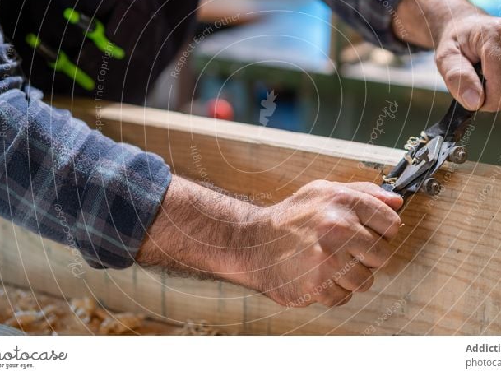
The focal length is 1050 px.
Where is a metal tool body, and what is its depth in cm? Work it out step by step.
Pixel: (430, 153)
Edges: (397, 192), (483, 77)
Span in pixels = √((483 - 397)² + (192 - 77)²) = 144 px
Actual span ≈ 13.0 cm
Depth = focal length × actual span / span in pixels = 1050 × 13.0 / 144 = 94.8 cm
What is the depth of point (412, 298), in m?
1.007
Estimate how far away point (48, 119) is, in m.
0.975
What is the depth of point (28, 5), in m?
1.135
